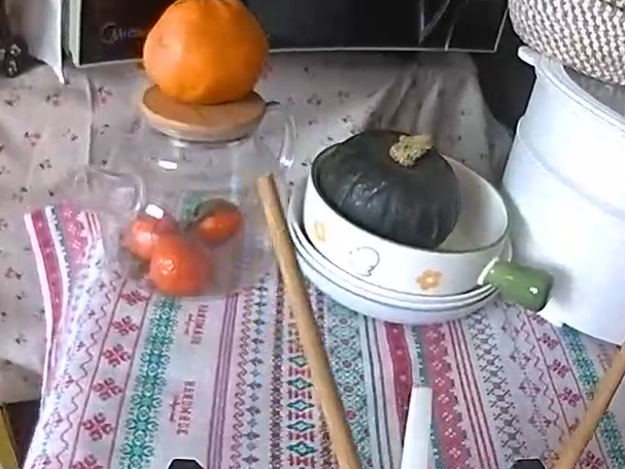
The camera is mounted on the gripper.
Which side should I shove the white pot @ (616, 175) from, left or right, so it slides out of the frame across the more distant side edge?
right
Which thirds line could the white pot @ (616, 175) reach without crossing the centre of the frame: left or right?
right
